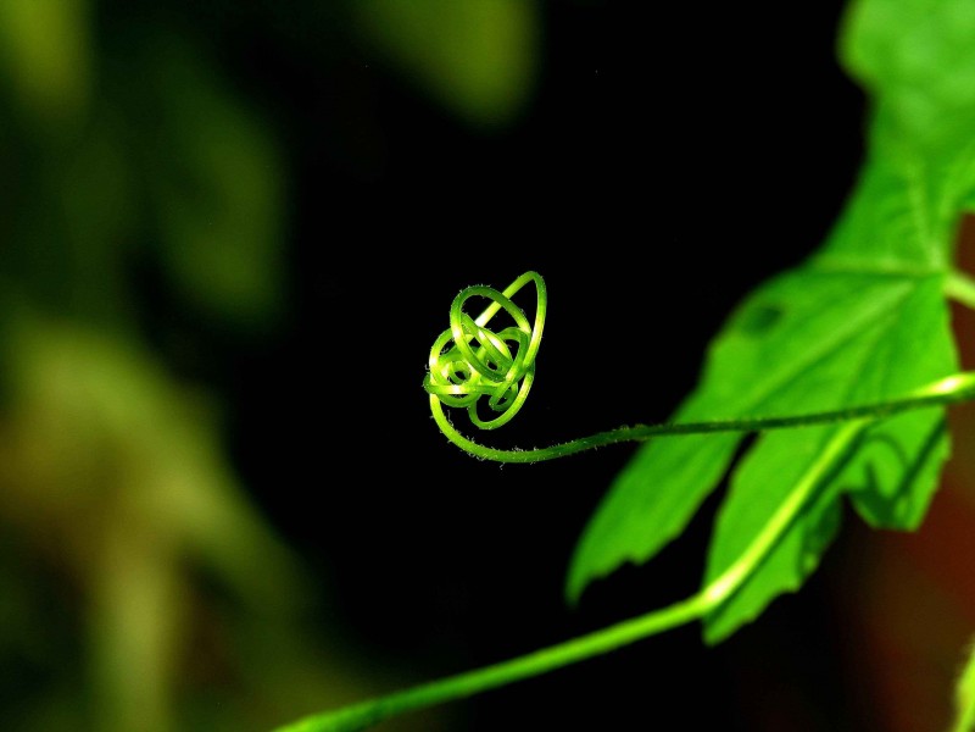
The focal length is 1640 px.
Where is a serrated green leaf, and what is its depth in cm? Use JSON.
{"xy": [861, 473], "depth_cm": 20.0}
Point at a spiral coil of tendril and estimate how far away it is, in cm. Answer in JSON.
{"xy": [488, 354], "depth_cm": 17.8}
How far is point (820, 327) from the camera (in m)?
0.226
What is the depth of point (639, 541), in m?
0.219
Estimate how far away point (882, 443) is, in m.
0.198
